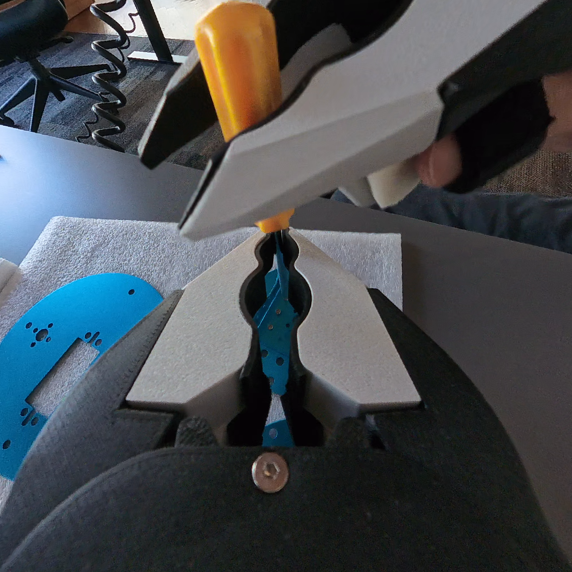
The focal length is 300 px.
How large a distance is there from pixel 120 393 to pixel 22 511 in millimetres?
22

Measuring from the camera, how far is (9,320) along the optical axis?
0.686 ft

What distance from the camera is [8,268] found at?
0.225 metres

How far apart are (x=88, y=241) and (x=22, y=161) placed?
16.7 cm

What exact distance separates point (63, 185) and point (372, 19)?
0.302 m

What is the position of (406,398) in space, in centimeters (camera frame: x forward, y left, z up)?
(6.8, -2.6, -2.3)

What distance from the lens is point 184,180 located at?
258mm

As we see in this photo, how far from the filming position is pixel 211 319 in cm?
8.6

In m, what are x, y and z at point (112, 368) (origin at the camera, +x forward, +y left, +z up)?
(0.073, 0.041, -0.019)

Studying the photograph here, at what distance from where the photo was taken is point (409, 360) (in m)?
0.075

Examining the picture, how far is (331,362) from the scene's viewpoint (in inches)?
2.94

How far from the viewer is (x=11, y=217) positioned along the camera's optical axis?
10.38 inches

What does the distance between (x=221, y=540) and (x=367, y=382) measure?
0.129 ft

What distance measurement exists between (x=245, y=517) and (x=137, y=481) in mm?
18

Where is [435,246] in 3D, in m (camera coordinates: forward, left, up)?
(0.198, -0.098, 0.027)

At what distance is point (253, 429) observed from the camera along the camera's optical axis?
16.1cm

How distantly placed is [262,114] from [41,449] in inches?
3.31

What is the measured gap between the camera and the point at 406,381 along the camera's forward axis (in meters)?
0.071
